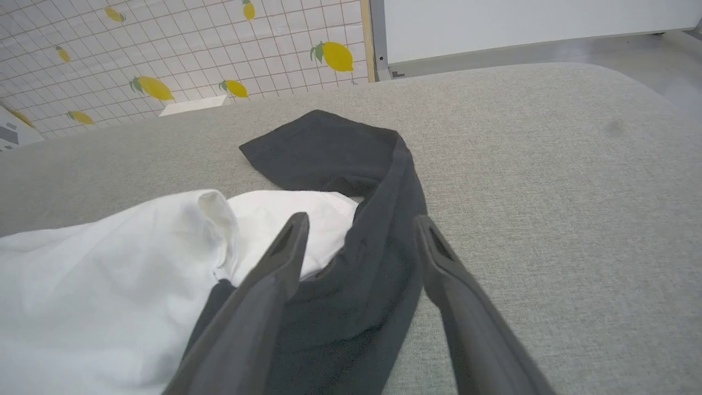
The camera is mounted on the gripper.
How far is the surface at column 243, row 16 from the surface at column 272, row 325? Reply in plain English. They're about 847 mm apart.
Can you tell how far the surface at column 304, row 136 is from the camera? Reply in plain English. 276 mm or so.
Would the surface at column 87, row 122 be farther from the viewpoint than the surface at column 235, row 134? yes
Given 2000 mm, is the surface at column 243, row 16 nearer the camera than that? yes
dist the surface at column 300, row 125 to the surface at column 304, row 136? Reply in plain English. Best guess: 19 mm.
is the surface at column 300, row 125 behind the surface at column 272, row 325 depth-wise yes
